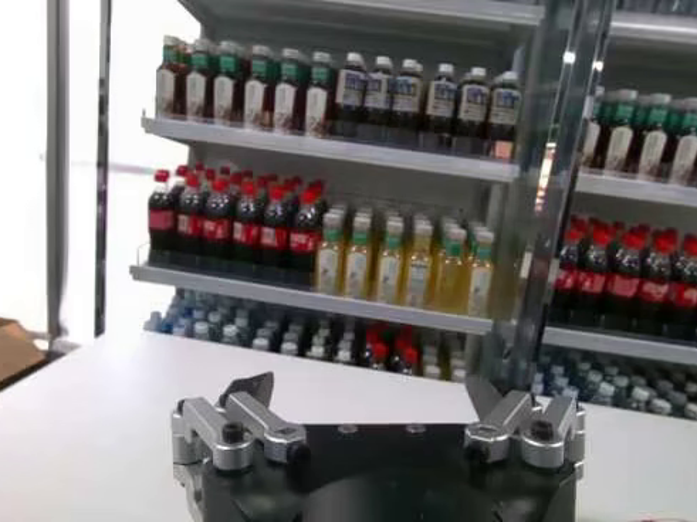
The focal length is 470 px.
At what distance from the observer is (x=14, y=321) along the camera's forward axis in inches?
78.75

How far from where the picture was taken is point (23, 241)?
196.5cm

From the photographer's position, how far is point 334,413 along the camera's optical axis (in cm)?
48.1

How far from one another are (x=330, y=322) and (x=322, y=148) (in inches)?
20.41

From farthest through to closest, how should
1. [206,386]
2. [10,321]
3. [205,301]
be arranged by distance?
[10,321], [205,301], [206,386]

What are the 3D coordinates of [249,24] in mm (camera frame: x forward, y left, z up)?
(1330, 282, 670)

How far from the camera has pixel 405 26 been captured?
119.4 centimetres

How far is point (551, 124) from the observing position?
0.951 m

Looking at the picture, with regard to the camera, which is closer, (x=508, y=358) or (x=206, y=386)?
(x=206, y=386)

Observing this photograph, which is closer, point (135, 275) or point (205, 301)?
point (135, 275)

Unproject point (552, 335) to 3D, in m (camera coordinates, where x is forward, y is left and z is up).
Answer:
(1.075, -0.470, -0.171)

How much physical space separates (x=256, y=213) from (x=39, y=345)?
1.528 meters

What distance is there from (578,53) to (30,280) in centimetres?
217.9

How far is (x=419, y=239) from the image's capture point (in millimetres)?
1109

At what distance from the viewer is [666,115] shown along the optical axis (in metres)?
1.062

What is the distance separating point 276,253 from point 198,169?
40.0cm

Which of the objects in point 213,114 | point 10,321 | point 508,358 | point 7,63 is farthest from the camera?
point 10,321

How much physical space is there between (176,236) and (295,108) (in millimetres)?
425

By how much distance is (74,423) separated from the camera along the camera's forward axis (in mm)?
407

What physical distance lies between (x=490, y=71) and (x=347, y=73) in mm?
461

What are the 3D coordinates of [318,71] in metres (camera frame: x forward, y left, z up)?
(1.093, 0.069, 0.440)

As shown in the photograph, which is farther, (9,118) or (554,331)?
(9,118)

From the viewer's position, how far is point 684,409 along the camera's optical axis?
111.4cm
